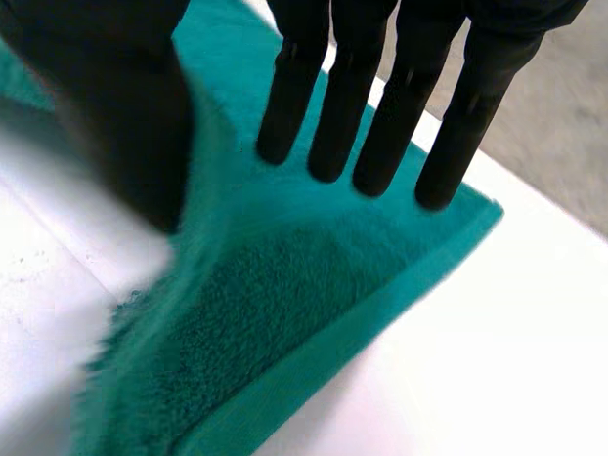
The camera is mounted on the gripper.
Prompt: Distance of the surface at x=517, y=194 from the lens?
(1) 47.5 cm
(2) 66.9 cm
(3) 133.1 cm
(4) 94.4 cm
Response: 1

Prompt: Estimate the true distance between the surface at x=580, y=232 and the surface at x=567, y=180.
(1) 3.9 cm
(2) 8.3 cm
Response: 2

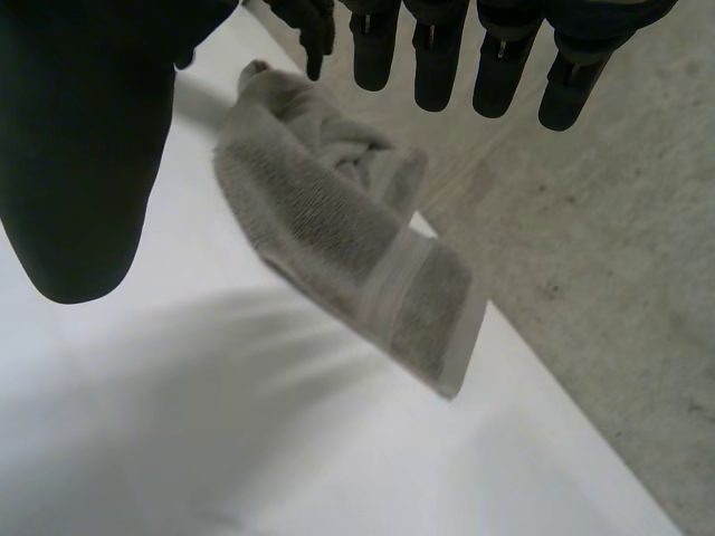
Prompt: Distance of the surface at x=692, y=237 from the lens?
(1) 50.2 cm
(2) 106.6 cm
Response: 1

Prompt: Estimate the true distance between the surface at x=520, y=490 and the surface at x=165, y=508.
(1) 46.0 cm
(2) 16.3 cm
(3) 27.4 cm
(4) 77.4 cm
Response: 3

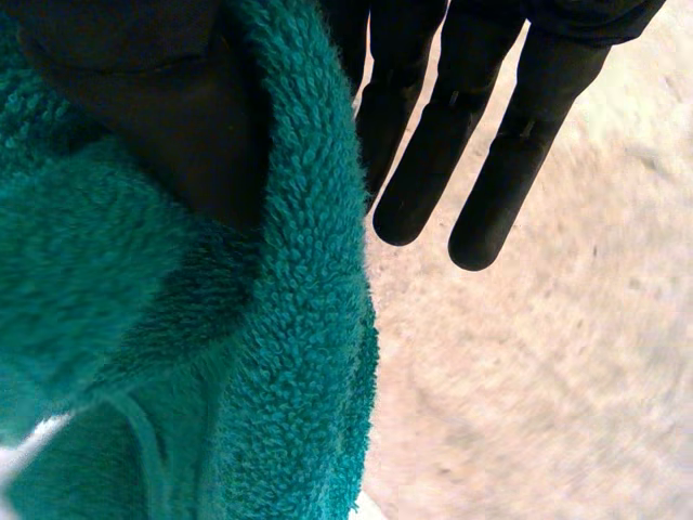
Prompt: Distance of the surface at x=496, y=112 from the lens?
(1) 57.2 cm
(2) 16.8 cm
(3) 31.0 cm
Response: 1

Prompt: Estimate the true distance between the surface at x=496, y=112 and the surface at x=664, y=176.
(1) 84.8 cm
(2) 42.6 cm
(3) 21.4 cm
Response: 3

